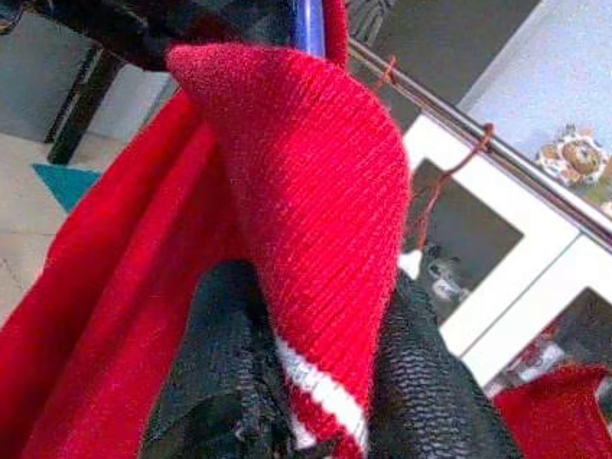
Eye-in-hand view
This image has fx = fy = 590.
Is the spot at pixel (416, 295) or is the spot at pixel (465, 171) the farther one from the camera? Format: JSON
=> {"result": "spot at pixel (465, 171)"}
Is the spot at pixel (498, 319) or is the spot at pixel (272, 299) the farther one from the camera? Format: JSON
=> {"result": "spot at pixel (498, 319)"}
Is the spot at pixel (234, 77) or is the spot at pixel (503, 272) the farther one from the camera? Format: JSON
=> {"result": "spot at pixel (503, 272)"}
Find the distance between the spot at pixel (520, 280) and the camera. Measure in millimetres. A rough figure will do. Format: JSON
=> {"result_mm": 1004}
